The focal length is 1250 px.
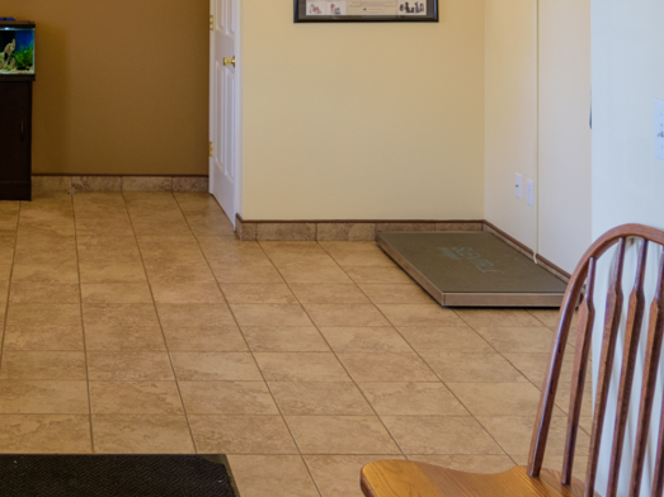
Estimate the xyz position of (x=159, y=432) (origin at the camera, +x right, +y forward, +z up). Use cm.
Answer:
(-55, 397, -59)

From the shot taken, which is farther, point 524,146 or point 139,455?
point 524,146

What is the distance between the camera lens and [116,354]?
4729mm

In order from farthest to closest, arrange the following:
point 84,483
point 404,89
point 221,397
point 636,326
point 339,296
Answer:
point 404,89 → point 339,296 → point 221,397 → point 84,483 → point 636,326

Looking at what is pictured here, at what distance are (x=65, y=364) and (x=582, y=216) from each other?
240 cm

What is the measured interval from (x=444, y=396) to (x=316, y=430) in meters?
0.59

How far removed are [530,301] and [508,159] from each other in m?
1.17

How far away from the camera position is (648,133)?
2.69 m

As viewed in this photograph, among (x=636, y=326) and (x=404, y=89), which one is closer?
(x=636, y=326)

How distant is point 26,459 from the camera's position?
369 cm

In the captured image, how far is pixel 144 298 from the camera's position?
5592 mm

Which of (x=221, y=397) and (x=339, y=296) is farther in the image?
(x=339, y=296)

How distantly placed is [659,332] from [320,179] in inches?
179

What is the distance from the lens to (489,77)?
22.4 feet

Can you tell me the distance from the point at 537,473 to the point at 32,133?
5.90 m

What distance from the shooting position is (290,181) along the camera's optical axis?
6.92 m

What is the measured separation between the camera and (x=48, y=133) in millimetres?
8093

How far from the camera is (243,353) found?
4.85 meters

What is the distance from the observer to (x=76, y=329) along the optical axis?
505 cm

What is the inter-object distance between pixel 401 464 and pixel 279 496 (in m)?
0.97

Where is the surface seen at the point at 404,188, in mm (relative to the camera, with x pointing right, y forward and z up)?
(391, 6998, 335)

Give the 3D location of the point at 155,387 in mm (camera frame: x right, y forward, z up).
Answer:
(-619, 4387, -489)

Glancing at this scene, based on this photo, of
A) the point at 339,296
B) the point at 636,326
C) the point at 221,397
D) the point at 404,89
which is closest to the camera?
the point at 636,326
